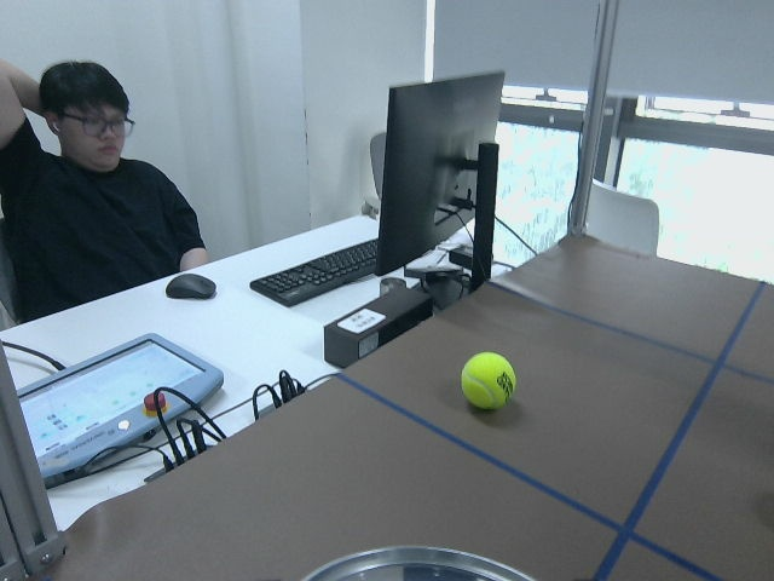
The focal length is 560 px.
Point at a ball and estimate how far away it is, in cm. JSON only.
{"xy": [487, 372], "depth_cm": 68.5}
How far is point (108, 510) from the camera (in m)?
0.540
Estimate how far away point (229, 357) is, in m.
0.994
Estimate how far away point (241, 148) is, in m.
2.458
